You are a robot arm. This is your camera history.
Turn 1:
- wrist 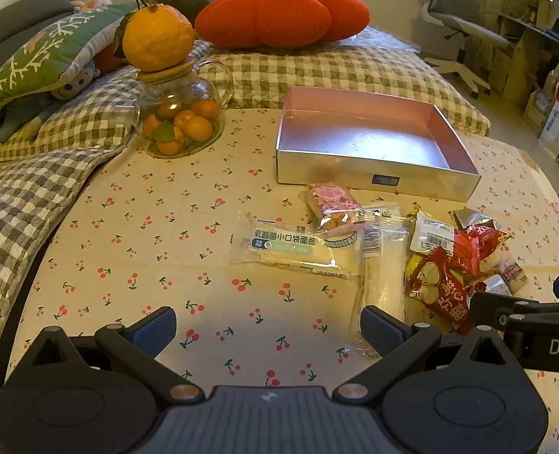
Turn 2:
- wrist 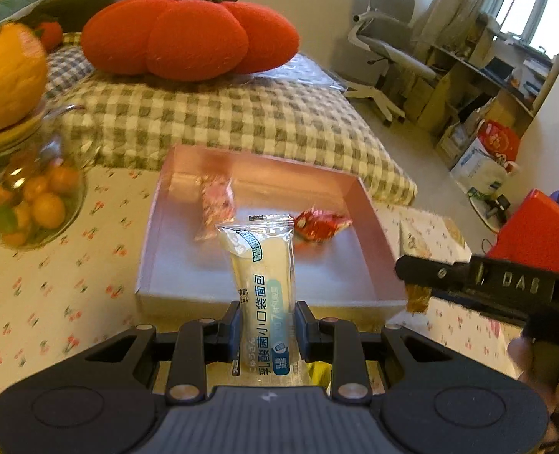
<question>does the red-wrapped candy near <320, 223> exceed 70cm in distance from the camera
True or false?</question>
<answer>false</answer>
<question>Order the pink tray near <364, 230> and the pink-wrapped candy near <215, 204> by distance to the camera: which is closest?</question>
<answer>the pink-wrapped candy</answer>
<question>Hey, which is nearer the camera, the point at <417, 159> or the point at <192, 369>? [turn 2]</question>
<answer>the point at <192, 369></answer>
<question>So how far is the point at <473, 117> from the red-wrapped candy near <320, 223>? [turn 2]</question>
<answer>155.0cm</answer>
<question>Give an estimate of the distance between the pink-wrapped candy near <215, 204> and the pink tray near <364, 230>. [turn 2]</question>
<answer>16.7cm</answer>
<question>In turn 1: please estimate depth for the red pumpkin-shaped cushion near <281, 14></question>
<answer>34.5cm</answer>
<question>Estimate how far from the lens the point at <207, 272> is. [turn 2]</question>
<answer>23.7cm</answer>
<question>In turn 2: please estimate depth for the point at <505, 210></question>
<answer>116.2cm</answer>
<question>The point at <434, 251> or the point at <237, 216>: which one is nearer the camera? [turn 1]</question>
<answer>the point at <434, 251></answer>
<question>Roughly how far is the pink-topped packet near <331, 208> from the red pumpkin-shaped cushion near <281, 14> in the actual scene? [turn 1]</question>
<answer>33.3cm</answer>
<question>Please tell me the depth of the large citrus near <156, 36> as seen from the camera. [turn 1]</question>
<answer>23.4cm</answer>
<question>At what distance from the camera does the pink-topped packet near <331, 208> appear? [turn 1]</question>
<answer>22.4cm</answer>
